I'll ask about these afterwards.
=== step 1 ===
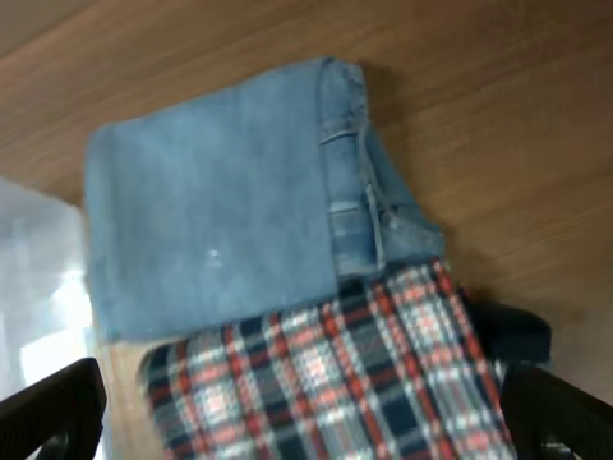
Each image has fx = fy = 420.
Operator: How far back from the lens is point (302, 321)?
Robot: Approximately 26.7 cm.
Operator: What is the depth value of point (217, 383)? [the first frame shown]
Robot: Approximately 27.4 cm.
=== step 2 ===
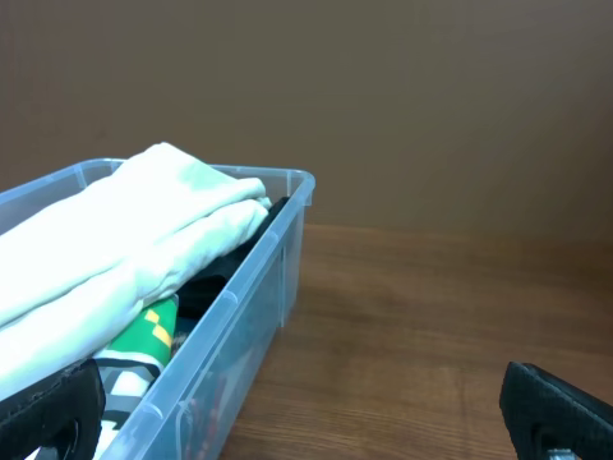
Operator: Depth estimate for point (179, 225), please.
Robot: Approximately 32.7 cm.
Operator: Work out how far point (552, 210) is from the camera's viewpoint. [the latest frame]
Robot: Approximately 56.8 cm.
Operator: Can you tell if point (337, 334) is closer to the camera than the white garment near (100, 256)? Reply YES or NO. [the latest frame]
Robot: NO.
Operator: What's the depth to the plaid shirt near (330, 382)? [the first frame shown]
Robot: Approximately 25.4 cm.
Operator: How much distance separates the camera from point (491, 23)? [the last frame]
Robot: Approximately 48.1 cm.
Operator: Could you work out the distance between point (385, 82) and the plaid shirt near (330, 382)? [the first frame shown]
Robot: Approximately 22.1 cm.
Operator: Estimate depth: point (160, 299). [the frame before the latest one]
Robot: Approximately 29.5 cm.
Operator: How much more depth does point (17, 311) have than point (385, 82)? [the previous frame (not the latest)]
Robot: Approximately 5.7 cm.
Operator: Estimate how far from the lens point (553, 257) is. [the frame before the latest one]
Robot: Approximately 27.0 cm.
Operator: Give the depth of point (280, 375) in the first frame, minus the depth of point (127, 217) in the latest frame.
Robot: -7.8 cm.
